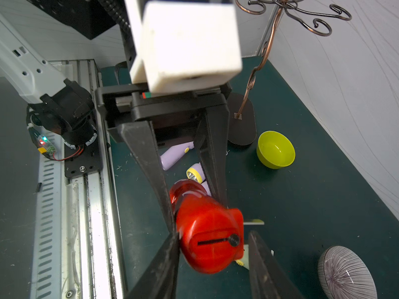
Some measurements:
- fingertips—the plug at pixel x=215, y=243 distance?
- 0.1 in
